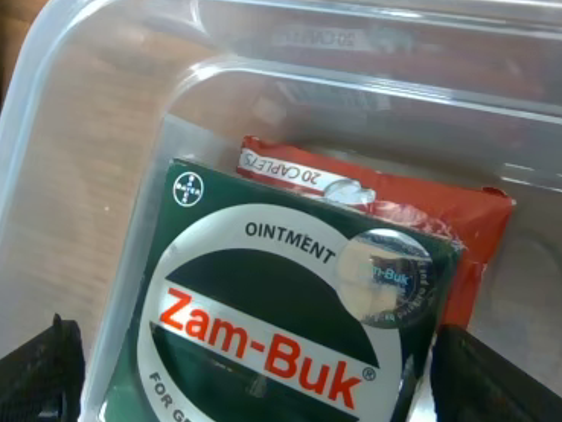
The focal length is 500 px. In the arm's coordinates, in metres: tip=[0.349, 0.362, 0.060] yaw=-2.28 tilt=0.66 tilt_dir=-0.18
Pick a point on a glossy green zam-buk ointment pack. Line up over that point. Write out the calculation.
Glossy green zam-buk ointment pack: pixel (277, 337)
Spot straight below the gripper: (260, 361)
Gap right in the picture ≈ 0.004 m
Gap up in the picture ≈ 0.005 m
Picture right, in the arm's axes = (cos(yaw), sin(yaw)) = (cos(-2.28), sin(-2.28)) = (-0.651, -0.759)
Picture up, in the arm's axes = (-sin(yaw), cos(yaw)) = (0.759, -0.651)
Move = gap right × picture right + gap up × picture up = 0.004 × (-0.651, -0.759) + 0.005 × (0.759, -0.651) = (0.001, -0.006) m
New position = tip + move = (0.349, 0.362) + (0.001, -0.006) = (0.350, 0.356) m
Length of the move = √(0.001² + (-0.006)²) = 0.006 m
Already lined up (within 0.02 m)? 0.006 < 0.02, so yes
